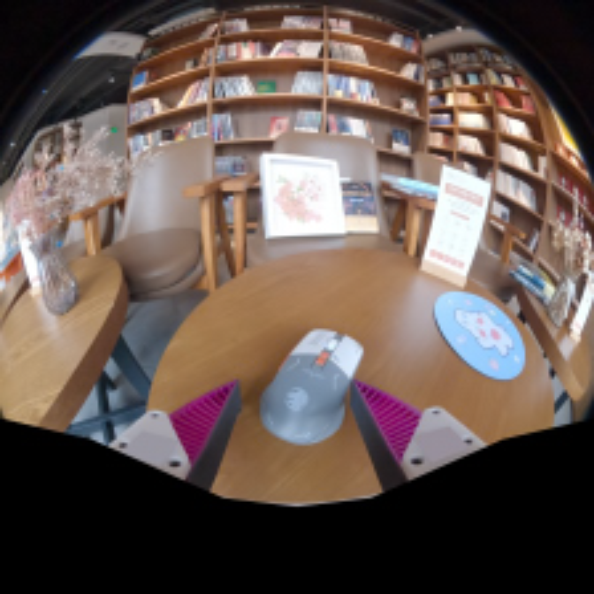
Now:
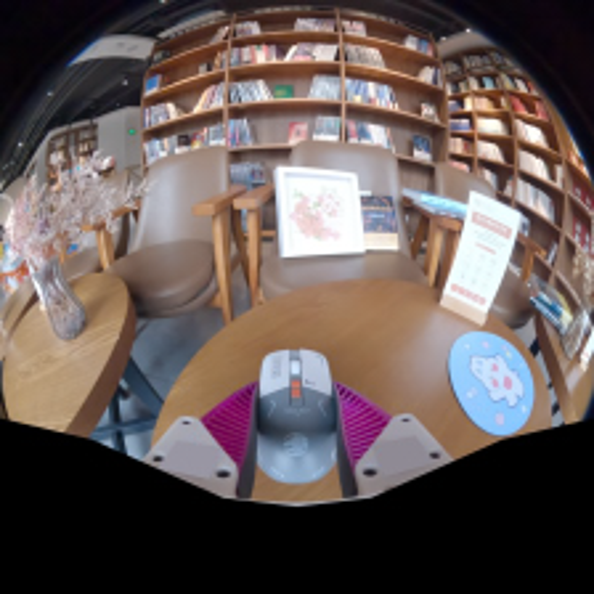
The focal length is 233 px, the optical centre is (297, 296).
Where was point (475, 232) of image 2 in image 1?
[449, 200]
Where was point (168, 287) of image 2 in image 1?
[157, 268]
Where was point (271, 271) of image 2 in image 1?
[257, 250]
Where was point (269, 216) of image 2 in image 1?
[250, 208]
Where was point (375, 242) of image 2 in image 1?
[355, 224]
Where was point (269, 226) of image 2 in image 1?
[250, 219]
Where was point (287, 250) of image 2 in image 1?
[272, 231]
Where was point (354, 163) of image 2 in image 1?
[334, 151]
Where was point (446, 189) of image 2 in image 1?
[424, 176]
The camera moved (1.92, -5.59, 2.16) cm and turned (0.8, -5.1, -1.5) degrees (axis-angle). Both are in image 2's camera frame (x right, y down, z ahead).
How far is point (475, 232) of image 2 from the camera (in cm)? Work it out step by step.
Same point in image 1: (449, 200)
Lens distortion: too large to triangulate
Depth by eye ≈ 28.2 cm
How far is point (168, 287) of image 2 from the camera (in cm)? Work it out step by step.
Same point in image 1: (157, 268)
Lens distortion: too large to triangulate
Depth by eye ≈ 58.0 cm
